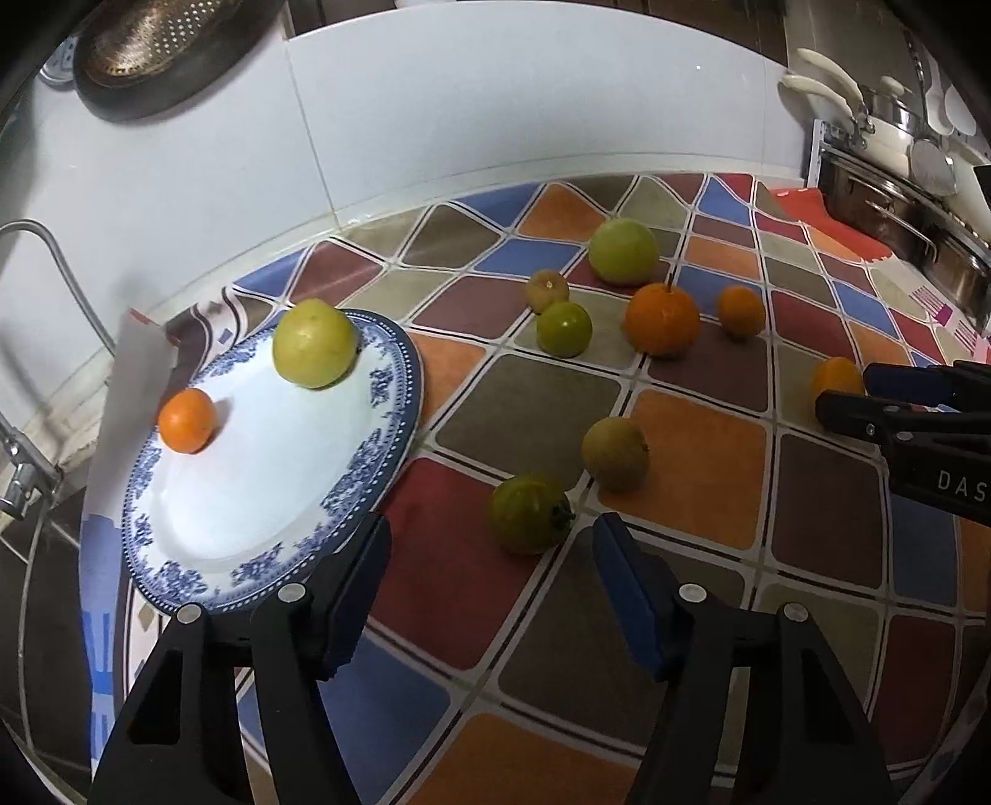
[request] Suppose the brownish-green fruit near [615, 454] and the large yellow-green fruit near [314, 352] trade spots. Would the brownish-green fruit near [615, 454] then be the one farther left in the image?
[a] no
[b] yes
[reply] b
[request] Panning which way, left or right, would be sensible if you want the large yellow-green fruit near [314, 352] centred in the shot?
[a] left
[b] right
[reply] a
[request] Would making a life-size cutout of the small dull-green fruit near [530, 513] as large as the large yellow-green fruit near [314, 352] really is require scaling it up?
[a] no
[b] yes
[reply] b
